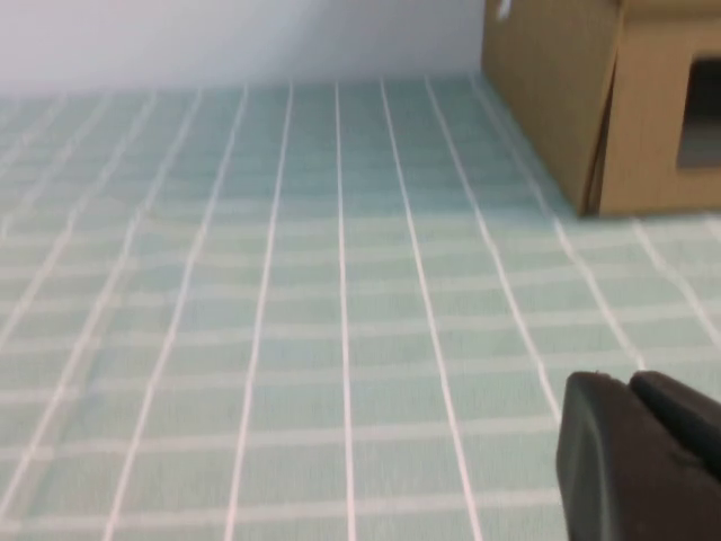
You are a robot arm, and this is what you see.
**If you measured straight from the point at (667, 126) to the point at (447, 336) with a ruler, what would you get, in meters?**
About 0.197 m apart.

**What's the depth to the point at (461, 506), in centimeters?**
The point at (461, 506) sits about 27.7 cm away.

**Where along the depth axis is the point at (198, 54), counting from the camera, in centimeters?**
73.6 cm or so.

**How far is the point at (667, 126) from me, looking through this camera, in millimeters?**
It's 425 mm away.

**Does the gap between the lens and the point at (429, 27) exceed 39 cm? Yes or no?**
yes

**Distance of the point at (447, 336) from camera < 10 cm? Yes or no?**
no

